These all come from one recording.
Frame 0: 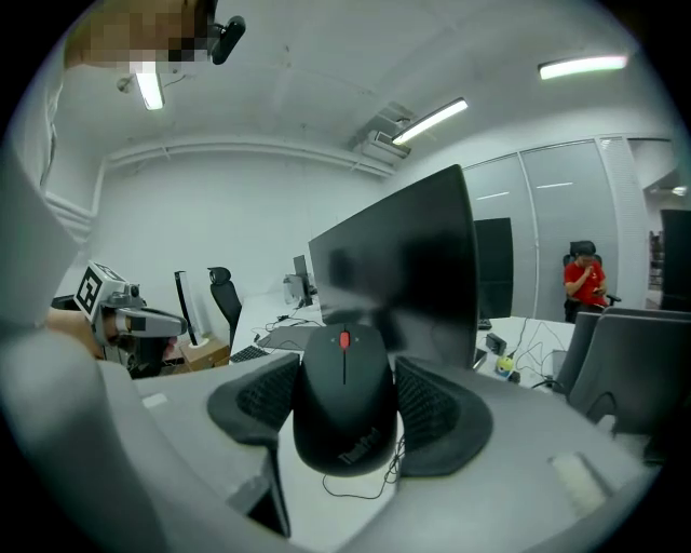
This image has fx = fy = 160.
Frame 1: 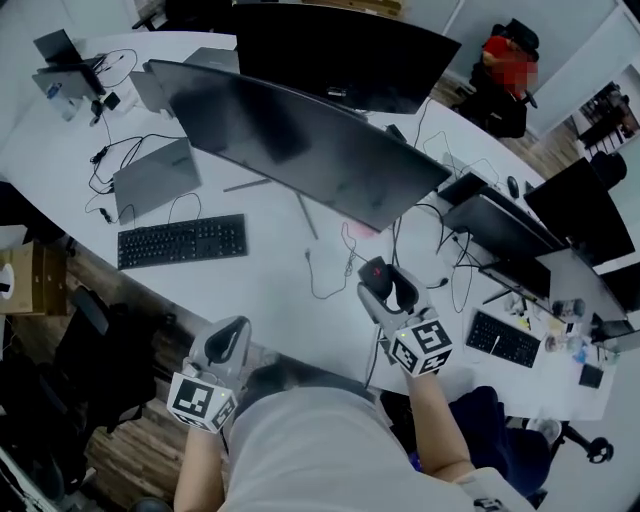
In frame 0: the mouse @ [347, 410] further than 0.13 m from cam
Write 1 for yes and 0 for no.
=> 0
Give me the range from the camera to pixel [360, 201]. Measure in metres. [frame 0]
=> 3.14 m
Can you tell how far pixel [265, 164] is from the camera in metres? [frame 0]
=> 2.11 m
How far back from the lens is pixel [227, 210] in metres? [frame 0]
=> 1.87 m
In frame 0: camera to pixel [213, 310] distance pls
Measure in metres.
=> 1.78 m
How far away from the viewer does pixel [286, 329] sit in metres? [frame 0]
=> 0.87 m
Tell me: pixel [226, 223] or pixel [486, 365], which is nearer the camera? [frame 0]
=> pixel [486, 365]
